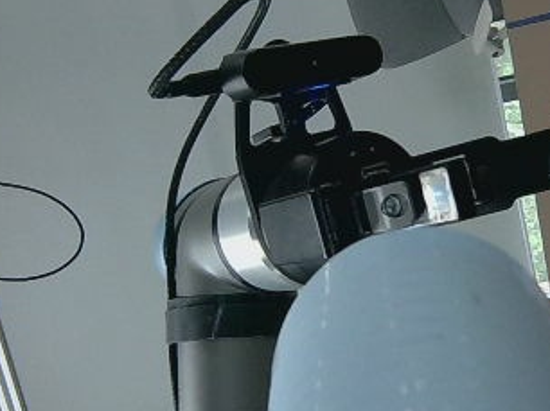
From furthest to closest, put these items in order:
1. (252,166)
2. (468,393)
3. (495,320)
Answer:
(252,166), (495,320), (468,393)

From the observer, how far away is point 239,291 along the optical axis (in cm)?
50.4

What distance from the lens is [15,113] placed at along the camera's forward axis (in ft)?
7.657

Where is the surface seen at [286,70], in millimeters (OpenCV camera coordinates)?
(6, -66, 413)

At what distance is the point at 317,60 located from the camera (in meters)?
0.419

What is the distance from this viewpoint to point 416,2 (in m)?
2.187

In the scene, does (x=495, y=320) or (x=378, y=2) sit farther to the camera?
(x=378, y=2)

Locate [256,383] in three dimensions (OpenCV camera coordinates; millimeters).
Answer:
(-11, 107, 507)

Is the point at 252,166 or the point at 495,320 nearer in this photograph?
the point at 495,320

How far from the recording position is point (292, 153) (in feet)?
1.394

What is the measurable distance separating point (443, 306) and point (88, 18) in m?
2.264

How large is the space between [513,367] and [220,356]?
0.378 metres

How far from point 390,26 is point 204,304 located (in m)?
1.796

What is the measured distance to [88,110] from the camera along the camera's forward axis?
2332 mm

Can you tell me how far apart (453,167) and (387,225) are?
1.63 inches

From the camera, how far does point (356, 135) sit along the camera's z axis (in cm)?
42.3

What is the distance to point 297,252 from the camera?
1.297 ft

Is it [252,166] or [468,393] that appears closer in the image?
[468,393]

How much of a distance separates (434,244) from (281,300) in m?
0.331

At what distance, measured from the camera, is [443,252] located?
0.179m

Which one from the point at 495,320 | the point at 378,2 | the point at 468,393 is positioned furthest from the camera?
the point at 378,2

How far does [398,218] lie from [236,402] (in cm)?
18.4

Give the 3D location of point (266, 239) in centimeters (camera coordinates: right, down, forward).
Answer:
(-0.4, 1.7, 41.1)
